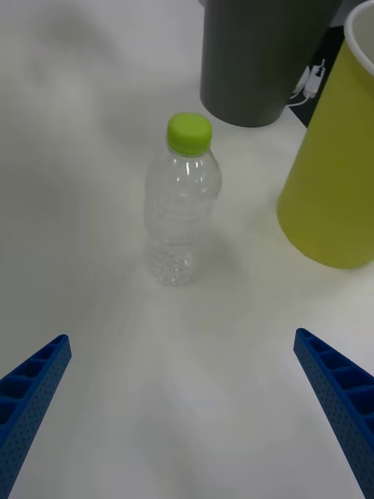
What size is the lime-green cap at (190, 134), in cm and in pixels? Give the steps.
Actual size ≈ 3.0 cm
Edge pixels: (167, 134), (211, 134)
Apparent size = 211 − 167 = 44 px
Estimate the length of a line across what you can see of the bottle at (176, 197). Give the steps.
Actual size ≈ 5.8 cm
Edge pixels: (145, 187), (211, 209)
Apparent size = √((211 − 145)² + (209 − 187)²) = 70 px
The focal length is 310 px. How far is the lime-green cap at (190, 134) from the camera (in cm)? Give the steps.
Depth = focal length × actual size ÷ apparent size = 310 × 3.0 ÷ 44 = 21.1 cm
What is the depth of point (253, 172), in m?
0.483
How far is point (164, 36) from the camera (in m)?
0.660
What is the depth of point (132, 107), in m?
0.531
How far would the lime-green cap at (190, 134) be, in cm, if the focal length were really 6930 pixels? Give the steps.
Depth = focal length × actual size ÷ apparent size = 6930 × 3.0 ÷ 44 = 472.5 cm
